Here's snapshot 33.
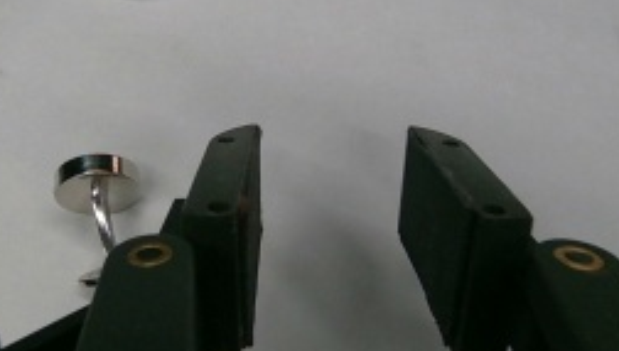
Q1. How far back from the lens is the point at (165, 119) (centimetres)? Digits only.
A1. 13.4

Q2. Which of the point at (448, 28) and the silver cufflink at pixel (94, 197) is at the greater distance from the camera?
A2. point at (448, 28)

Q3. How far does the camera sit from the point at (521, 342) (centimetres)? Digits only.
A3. 7.4

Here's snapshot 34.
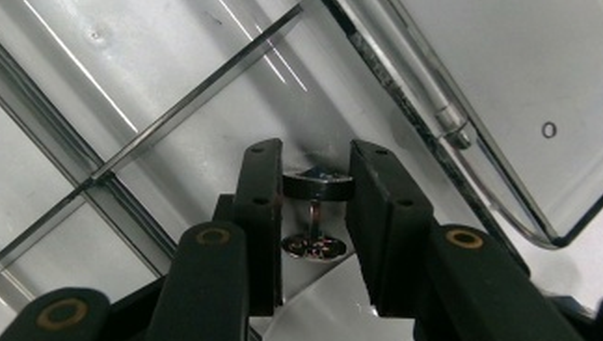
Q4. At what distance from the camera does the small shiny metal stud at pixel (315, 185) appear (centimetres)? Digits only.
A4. 8.7

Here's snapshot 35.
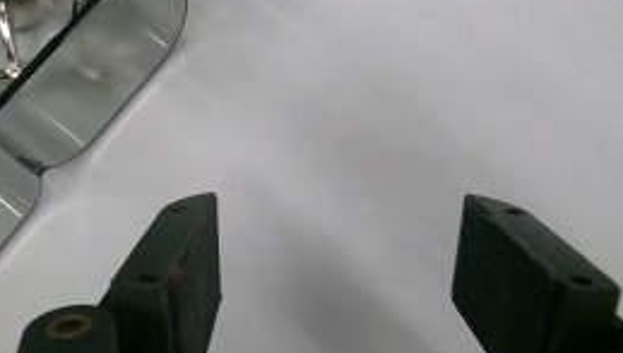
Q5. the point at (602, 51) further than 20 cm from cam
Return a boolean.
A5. false

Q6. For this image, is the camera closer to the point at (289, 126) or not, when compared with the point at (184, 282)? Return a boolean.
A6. false

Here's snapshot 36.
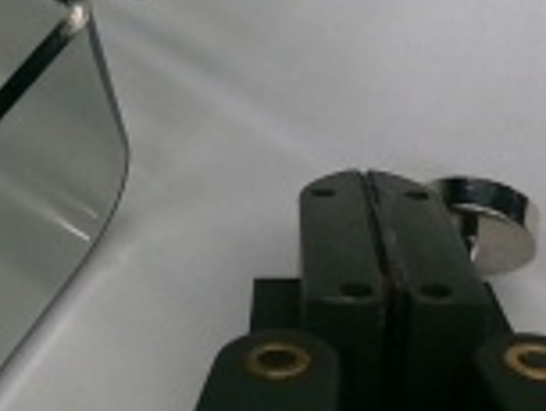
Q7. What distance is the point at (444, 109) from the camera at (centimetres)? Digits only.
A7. 12.3

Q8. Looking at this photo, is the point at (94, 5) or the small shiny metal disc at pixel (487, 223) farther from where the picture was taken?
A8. point at (94, 5)

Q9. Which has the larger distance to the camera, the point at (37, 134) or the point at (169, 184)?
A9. point at (169, 184)

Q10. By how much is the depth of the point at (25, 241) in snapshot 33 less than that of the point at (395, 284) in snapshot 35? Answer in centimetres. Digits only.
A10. 2.3

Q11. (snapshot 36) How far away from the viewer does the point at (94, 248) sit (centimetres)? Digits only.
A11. 11.3

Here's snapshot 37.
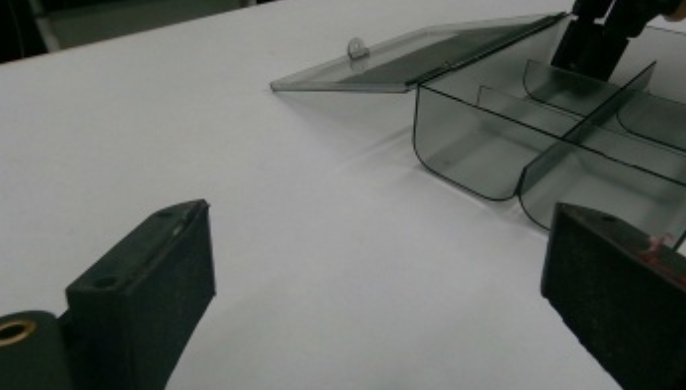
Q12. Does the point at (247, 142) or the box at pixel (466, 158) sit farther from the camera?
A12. point at (247, 142)

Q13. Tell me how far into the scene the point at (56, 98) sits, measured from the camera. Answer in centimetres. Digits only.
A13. 31.1

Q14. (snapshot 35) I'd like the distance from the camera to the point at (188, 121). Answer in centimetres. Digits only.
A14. 15.0

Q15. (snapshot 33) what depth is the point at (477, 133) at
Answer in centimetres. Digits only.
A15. 13.3

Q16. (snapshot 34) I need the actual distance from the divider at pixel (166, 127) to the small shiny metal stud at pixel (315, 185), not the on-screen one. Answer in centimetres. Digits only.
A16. 4.5

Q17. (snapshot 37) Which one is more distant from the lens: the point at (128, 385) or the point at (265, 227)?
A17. point at (265, 227)

